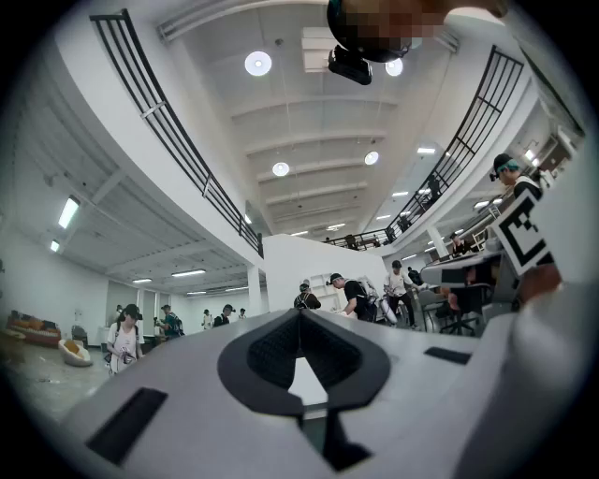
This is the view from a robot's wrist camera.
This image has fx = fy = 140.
Depth difference? the spot at pixel column 231, row 224 vs. the spot at pixel column 188, row 209. Measure in centimeters. Number only.
154

distance the spot at pixel column 188, row 209 and the spot at pixel column 231, row 224
Measure in centimeters. Number only.
154

Which sits further from the lens, the spot at pixel column 209, row 237 or the spot at pixel column 226, row 132?
spot at pixel column 226, row 132

Along the viewing direction, how far away is the spot at pixel column 328, row 184 (centimeters)? Number only.
756

